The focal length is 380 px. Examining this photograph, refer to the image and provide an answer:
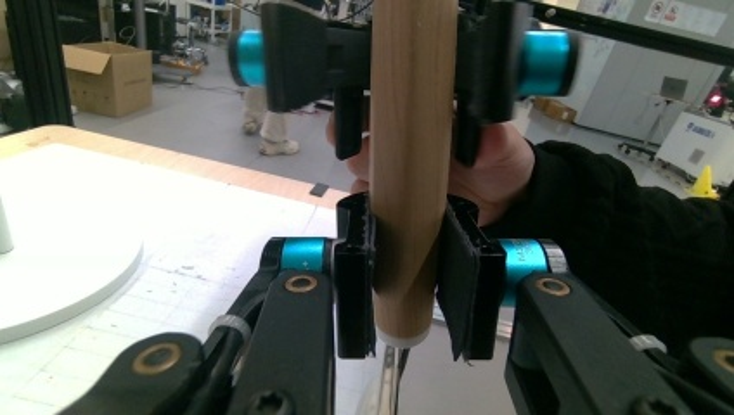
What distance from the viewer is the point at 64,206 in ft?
1.279

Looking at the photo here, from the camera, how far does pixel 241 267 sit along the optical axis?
382 mm

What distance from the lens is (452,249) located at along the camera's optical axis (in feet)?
0.291

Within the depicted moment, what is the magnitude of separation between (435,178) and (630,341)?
0.161ft

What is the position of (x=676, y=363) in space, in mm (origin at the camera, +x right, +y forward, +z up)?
(50, 61, -26)

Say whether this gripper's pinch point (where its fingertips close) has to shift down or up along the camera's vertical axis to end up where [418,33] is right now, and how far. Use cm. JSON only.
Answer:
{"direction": "up", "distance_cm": 4.4}

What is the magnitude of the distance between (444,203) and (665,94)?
511.5 cm

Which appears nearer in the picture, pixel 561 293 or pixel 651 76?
pixel 561 293

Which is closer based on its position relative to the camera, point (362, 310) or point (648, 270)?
point (362, 310)

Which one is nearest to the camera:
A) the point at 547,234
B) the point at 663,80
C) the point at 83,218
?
the point at 547,234

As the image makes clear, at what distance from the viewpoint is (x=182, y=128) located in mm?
2344

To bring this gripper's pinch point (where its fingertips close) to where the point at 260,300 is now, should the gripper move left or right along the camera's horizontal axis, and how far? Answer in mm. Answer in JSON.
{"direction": "left", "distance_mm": 31}

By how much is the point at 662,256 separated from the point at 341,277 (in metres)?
0.287

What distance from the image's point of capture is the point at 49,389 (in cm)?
23.9

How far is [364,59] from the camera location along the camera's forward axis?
15.1 cm

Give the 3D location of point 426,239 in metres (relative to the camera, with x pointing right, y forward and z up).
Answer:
(0.015, 0.094, -0.008)

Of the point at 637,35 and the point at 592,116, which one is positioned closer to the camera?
the point at 637,35

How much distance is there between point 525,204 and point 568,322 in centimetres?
19.0

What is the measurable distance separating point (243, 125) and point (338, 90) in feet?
8.764

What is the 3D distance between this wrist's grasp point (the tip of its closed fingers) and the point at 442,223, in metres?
0.021

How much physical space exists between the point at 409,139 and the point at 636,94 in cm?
506.3

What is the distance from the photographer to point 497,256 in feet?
0.246

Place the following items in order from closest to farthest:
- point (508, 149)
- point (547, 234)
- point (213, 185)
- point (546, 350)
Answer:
point (546, 350)
point (508, 149)
point (547, 234)
point (213, 185)

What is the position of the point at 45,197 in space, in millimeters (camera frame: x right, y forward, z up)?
(-339, 393, 10)

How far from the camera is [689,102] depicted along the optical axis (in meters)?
3.874

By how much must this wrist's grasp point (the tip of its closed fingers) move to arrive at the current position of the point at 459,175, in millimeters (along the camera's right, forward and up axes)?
(43, 99, 25)

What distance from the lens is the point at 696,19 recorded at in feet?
10.600
